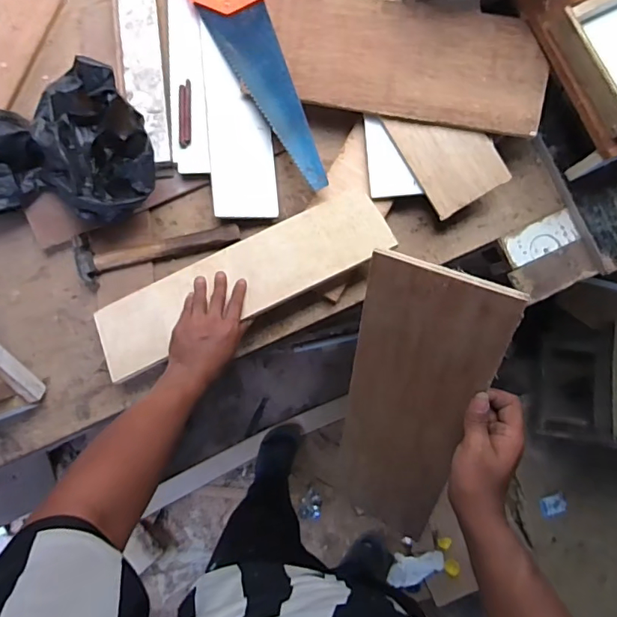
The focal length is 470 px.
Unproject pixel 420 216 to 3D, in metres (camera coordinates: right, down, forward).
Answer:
(0.185, -0.153, 0.783)

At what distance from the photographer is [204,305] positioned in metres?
0.678

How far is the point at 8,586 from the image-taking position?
12.58 inches

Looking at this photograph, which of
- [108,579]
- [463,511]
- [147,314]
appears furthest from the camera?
[147,314]

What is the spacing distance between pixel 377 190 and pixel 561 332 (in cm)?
91.6

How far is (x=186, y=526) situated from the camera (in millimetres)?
1443

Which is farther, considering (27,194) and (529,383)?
(529,383)

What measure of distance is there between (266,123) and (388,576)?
1.321 meters

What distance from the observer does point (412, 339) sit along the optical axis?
0.506 metres

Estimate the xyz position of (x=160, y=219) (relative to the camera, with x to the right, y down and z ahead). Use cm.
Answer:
(-23.9, -14.4, 76.6)

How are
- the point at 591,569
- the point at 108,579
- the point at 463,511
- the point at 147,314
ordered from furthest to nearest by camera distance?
the point at 591,569
the point at 147,314
the point at 463,511
the point at 108,579

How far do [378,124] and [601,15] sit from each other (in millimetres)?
382

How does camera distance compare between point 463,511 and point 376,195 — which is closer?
point 463,511

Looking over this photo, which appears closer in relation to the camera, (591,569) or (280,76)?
(280,76)

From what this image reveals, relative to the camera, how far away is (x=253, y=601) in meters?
0.529

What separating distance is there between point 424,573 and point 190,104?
4.710 feet

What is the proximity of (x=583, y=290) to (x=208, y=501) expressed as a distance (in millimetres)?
1343

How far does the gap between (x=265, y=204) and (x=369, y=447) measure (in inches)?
15.67

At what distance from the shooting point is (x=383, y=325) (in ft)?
1.682

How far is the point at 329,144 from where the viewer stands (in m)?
0.772

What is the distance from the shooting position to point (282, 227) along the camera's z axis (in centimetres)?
74.0

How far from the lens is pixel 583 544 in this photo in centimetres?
138.4

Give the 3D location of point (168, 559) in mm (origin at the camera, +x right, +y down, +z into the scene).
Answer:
(-423, 757, 1427)
